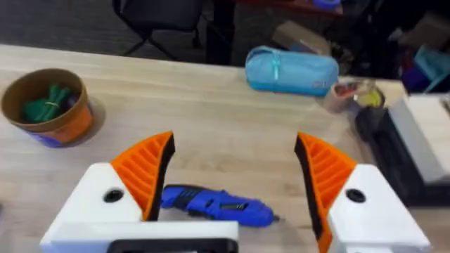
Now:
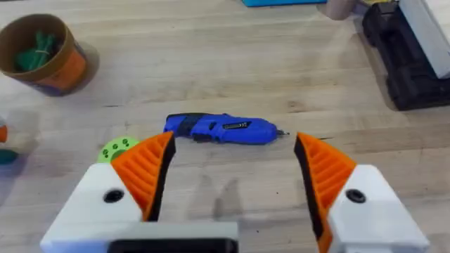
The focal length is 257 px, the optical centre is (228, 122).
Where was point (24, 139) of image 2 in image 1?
[10, 190]
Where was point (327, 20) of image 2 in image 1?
[324, 112]
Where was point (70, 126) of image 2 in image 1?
[60, 182]
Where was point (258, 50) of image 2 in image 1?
[259, 131]
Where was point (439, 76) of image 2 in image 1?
[425, 182]
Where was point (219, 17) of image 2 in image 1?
[226, 94]
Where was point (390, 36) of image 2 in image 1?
[380, 137]
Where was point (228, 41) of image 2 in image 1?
[232, 117]
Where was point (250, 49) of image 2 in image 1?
[252, 128]
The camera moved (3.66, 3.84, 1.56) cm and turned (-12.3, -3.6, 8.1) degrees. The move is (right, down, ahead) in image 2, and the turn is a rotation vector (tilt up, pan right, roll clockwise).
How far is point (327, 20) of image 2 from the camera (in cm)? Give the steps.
Match in image 1: (324, 112)
Lens distortion: small
Corrected for the turn = (324, 112) rotated by (12.3, 3.6, -8.1) degrees = (340, 39)
Shift in y = 39 - 20 = 19 px
Pixels from centre = 39 - 122 = -83 px
Depth = (focal length * move down - pixels from centre * move ahead) / shift = (257 * 3.84 - (-83) * 1.56) / 19 = (986.88 - (-129.48)) / 19 = 1116.36 / 19 = 58.8 cm
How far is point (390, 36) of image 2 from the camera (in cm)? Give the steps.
Match in image 1: (380, 137)
Lens distortion: small
Corrected for the turn = (380, 137) rotated by (12.3, 3.6, -8.1) degrees = (403, 57)
Shift in y = 57 - 36 = 21 px
Pixels from centre = 57 - 122 = -65 px
Depth = (focal length * move down - pixels from centre * move ahead) / shift = (257 * 3.84 - (-65) * 1.56) / 21 = (986.88 - (-101.4)) / 21 = 1088.28 / 21 = 51.8 cm
